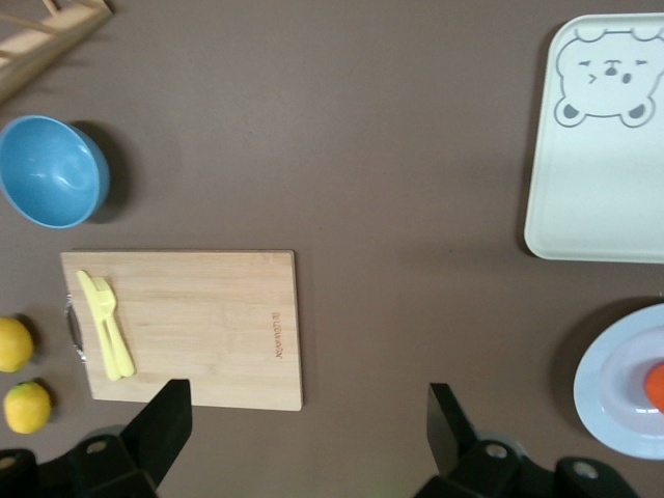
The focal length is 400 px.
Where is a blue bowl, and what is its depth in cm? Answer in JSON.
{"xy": [54, 170], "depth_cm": 52.0}
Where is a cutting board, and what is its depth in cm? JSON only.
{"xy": [209, 319], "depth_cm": 55.7}
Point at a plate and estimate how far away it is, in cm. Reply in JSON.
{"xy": [614, 407], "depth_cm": 52.4}
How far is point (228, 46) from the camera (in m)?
0.471
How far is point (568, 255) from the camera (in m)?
0.490
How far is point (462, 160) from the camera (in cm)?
47.8
